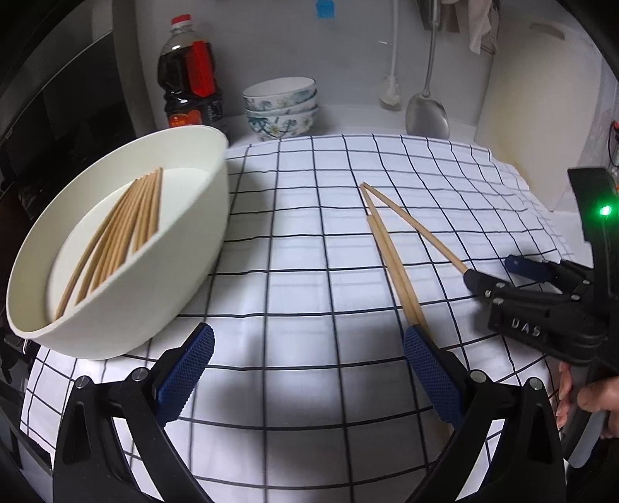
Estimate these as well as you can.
Q1. how far between the point at (149, 238) and the point at (365, 421)
Use millimetres.
A1. 221

Q2. Estimate the distance between the camera and the point at (291, 122). Use millimetres.
A2. 303

Q3. I want to know how far the point at (373, 122) is from the point at (291, 122). Use millimetres.
A3. 202

Q4. Camera-to-point at (373, 122) range? Use millimetres.
A4. 409

Q5. Which is the far one, the point at (149, 238) or the point at (443, 219)?
A5. point at (443, 219)

Q6. How far does the camera sit from the point at (318, 195)? Use millimetres.
A6. 253

Q7. Compute the depth of the point at (365, 421) in camera coordinates. Use millimetres.
A7. 114

Q8. If you measured straight from the point at (443, 219) to the point at (209, 284) with a ruler, what would you get? Use millimetres.
A8. 242

